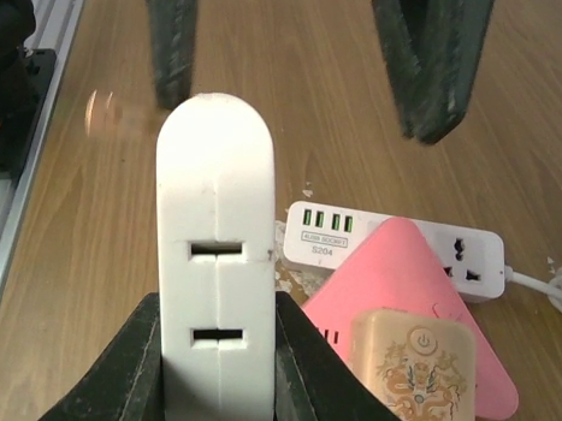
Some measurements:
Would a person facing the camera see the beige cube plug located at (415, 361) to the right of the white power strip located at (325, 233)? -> No
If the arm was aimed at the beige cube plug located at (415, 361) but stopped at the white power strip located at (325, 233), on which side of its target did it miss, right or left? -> Left
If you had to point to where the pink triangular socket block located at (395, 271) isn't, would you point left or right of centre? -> Left
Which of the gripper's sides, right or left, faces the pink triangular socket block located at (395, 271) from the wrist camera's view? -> Right
